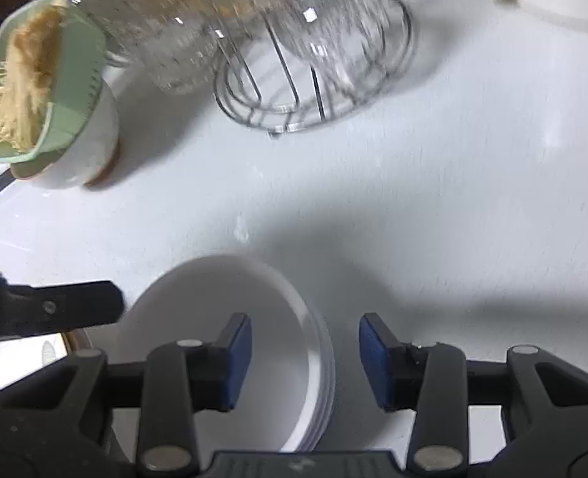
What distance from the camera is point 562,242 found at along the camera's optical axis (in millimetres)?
214

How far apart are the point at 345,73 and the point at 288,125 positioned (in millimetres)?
55

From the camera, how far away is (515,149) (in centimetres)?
24.7

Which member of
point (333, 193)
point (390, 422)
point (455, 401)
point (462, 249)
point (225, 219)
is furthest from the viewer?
point (225, 219)

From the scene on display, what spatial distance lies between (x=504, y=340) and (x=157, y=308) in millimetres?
165

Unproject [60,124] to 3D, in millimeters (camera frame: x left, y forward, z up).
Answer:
(168, 295, 80)

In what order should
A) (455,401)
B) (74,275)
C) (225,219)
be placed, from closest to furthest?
(455,401) → (225,219) → (74,275)

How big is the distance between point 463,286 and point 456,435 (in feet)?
0.586

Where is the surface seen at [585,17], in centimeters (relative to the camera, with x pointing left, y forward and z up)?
(-20.4, 24.8, 15.2)

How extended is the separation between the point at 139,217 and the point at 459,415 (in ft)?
1.057

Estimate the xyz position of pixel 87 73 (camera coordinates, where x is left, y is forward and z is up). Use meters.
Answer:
(0.158, 0.310, 0.123)

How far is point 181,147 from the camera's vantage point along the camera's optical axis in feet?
1.190

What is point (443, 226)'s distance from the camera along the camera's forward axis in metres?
0.247

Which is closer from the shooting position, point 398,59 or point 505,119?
point 505,119

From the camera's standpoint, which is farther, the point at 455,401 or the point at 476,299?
the point at 476,299

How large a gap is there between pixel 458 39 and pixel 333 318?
0.713 ft

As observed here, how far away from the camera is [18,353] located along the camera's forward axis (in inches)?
12.24

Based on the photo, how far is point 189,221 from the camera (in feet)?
1.063

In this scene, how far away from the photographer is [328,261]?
267mm

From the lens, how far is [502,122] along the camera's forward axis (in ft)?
0.844

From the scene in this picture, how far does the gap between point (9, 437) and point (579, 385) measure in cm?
9.7

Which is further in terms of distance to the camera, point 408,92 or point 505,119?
point 408,92

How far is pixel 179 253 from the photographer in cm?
31.6
